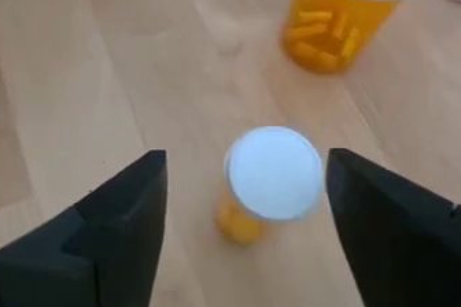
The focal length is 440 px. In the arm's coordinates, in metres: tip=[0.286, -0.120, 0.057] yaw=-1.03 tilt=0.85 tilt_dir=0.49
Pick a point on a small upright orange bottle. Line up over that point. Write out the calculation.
Small upright orange bottle: at (269, 181)
Going straight down, the gripper lands at: (242, 173)
Error right in the picture: about 0.007 m
Error up in the picture: about -0.002 m
Picture right, in the arm's axes = (cos(yaw), sin(yaw)) = (cos(-1.03), sin(-1.03)) = (0.515, -0.857)
Picture up, in the arm's axes = (-sin(yaw), cos(yaw)) = (0.857, 0.515)
Move = error right * picture right + error up * picture up = 0.007 * (0.515, -0.857) + (-0.002) * (0.857, 0.515) = (0.002, -0.007) m
New position = tip + move = (0.286, -0.120) + (0.002, -0.007) = (0.288, -0.127) m
Length of the move = sqrt(0.002^2 + (-0.007)^2) = 0.007 m
Already lined up (within 0.02 m)? 0.007 < 0.02, so yes
